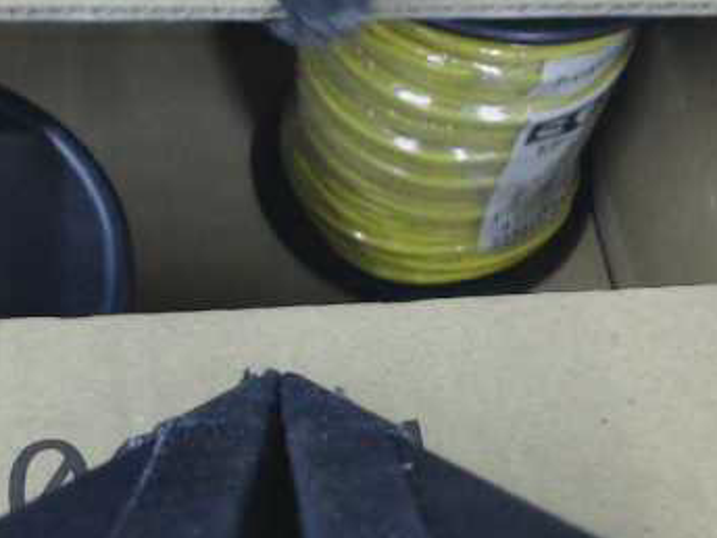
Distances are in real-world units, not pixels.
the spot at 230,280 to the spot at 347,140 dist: 5 cm
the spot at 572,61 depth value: 28 cm
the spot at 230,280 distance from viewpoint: 32 cm
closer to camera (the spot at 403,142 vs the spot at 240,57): the spot at 403,142
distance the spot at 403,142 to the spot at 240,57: 9 cm
